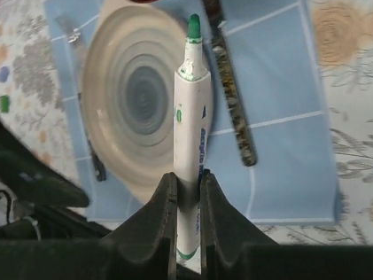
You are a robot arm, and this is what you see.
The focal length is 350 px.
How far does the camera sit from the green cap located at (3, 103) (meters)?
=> 0.639 m
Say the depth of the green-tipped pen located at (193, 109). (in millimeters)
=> 123 mm
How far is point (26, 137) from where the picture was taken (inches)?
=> 23.4 in
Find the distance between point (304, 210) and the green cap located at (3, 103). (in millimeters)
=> 582 mm
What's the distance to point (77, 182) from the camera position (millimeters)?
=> 499 mm
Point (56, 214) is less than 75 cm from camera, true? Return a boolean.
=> True
